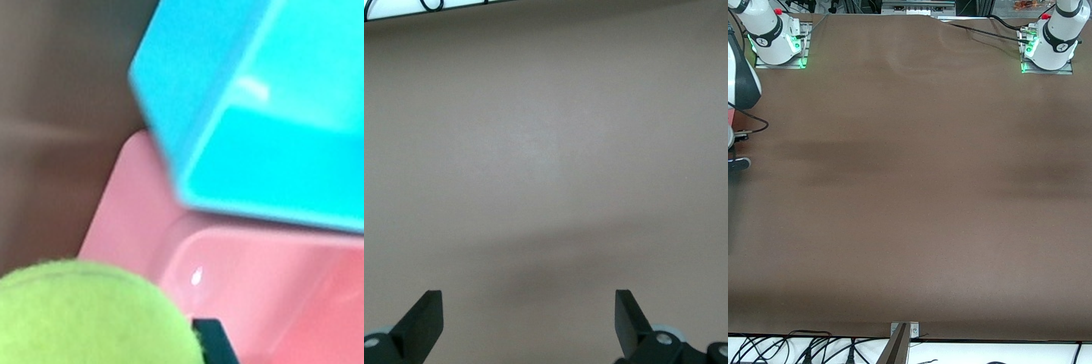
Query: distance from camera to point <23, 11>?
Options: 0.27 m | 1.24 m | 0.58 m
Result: 0.27 m
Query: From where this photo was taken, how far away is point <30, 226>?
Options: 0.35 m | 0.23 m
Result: 0.35 m
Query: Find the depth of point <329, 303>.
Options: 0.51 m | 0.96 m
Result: 0.51 m
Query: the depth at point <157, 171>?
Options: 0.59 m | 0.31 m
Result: 0.31 m
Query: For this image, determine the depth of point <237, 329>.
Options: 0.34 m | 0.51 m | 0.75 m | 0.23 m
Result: 0.51 m
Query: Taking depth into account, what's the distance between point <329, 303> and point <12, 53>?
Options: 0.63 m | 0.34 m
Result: 0.34 m
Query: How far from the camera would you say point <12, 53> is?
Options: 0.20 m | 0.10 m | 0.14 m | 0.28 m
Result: 0.28 m
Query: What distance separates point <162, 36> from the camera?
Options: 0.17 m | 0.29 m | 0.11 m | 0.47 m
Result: 0.29 m
